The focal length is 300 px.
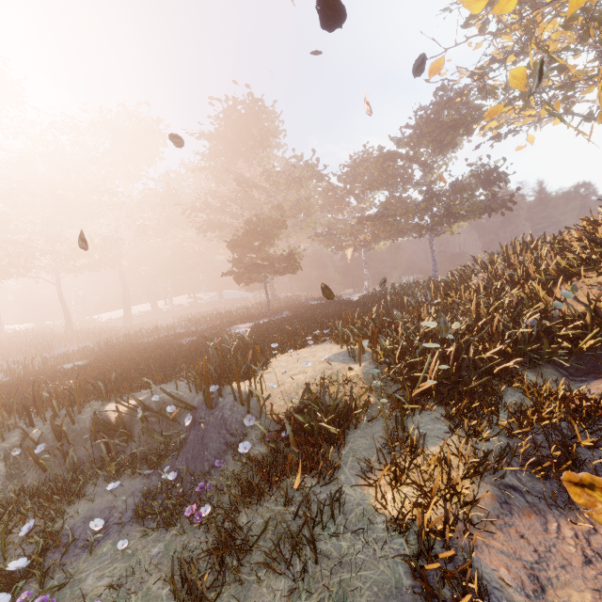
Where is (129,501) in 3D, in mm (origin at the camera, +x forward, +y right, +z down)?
(5930, -3382, 3956)

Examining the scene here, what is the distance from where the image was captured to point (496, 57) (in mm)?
22875

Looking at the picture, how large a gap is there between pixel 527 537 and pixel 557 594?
0.65 metres

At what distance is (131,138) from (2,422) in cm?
5297

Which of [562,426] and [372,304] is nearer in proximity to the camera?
[562,426]

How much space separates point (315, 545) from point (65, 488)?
6281 mm

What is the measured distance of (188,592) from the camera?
12.7 feet

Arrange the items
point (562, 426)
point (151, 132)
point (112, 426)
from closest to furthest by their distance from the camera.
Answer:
point (562, 426) → point (112, 426) → point (151, 132)

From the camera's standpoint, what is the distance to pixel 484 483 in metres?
4.47

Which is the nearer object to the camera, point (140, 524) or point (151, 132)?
point (140, 524)

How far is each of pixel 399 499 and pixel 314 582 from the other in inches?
57.8

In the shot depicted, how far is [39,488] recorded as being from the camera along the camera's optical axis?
6590 mm

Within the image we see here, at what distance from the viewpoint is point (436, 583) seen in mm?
2795

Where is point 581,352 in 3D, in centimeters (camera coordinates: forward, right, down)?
(779, 727, 133)

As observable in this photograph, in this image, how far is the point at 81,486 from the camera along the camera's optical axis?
6406mm

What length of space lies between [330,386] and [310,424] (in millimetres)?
1553

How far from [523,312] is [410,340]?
11.9 feet

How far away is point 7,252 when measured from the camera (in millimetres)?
36156

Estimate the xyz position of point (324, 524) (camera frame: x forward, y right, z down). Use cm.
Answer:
(408, 32, 303)

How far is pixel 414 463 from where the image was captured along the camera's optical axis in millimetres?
4664

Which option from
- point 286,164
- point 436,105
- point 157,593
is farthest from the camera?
point 286,164

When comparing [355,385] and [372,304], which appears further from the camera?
[372,304]

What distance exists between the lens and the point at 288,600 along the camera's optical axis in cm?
315
